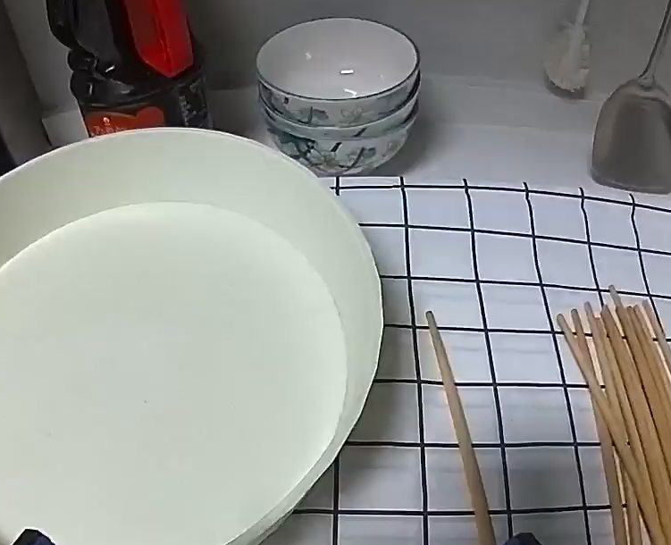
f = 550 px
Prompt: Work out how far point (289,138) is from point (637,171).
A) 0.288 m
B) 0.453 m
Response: A

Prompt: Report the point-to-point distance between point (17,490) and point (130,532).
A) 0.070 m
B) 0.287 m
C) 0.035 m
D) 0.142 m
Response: A

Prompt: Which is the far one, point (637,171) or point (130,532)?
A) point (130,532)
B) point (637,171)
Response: B

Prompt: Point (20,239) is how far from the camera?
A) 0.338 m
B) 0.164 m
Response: A

